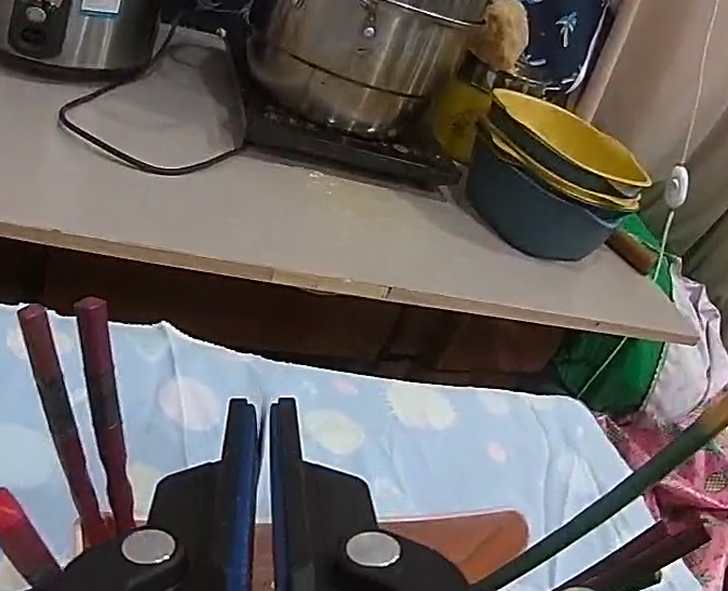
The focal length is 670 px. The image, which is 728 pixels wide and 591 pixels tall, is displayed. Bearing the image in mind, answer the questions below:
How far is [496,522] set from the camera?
0.901 ft

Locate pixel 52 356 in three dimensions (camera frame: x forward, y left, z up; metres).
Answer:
(0.158, 0.080, -0.017)

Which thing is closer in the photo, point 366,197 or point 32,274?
point 32,274

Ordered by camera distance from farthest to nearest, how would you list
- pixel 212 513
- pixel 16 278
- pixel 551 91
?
pixel 551 91 > pixel 16 278 > pixel 212 513

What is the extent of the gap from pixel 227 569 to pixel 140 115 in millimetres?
730

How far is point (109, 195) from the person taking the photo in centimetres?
56.9

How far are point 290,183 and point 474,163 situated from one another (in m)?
0.26

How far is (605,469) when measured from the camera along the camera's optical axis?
57.3 cm

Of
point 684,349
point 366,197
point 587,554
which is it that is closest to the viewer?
point 587,554

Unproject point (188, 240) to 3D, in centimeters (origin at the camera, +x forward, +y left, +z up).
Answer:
(56.4, 15.2, 4.8)

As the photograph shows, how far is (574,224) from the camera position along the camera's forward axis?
2.552 feet

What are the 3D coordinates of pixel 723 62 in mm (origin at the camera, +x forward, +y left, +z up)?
(1074, -697, 417)

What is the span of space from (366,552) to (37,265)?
559 mm

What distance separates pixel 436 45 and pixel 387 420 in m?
0.45

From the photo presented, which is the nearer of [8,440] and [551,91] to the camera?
[8,440]

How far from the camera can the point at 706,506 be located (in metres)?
0.90

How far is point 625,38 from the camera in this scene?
1034 mm

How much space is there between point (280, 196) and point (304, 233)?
67 mm

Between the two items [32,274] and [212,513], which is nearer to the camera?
[212,513]

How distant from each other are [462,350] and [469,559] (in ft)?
2.03

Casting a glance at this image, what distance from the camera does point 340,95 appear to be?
0.74 m

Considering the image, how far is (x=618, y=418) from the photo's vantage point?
0.99 metres

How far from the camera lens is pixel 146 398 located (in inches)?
16.74
